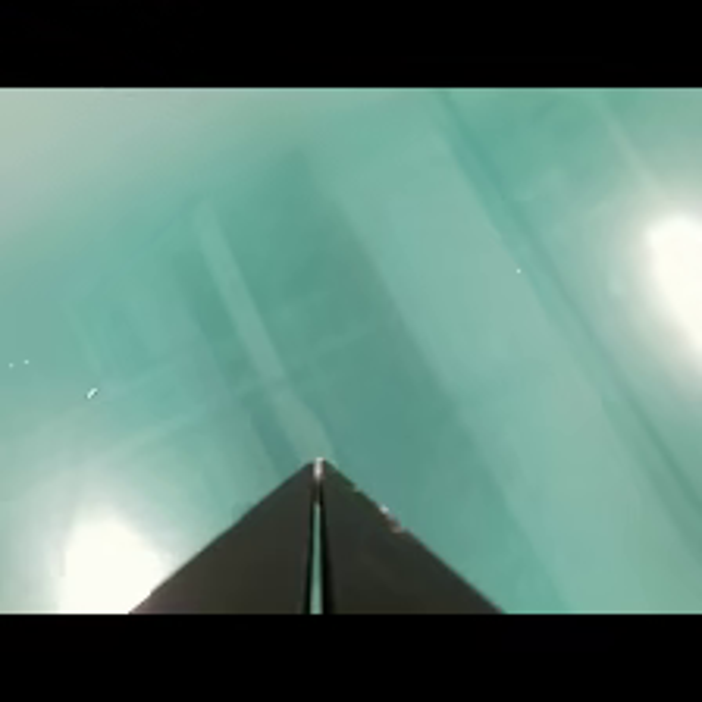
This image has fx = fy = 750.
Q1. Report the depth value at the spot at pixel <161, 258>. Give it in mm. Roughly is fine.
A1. 500 millimetres

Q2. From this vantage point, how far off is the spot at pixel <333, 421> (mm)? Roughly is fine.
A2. 473 millimetres

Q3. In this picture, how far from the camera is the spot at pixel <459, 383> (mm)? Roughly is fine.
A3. 475 millimetres

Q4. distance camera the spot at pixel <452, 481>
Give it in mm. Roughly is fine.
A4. 461 millimetres

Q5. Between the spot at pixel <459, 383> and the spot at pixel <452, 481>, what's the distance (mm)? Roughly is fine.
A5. 61 millimetres

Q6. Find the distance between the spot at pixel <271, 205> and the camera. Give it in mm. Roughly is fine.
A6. 510 millimetres

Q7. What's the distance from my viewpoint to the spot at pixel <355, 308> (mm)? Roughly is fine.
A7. 490 millimetres

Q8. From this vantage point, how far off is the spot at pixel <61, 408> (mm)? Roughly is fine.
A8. 475 millimetres

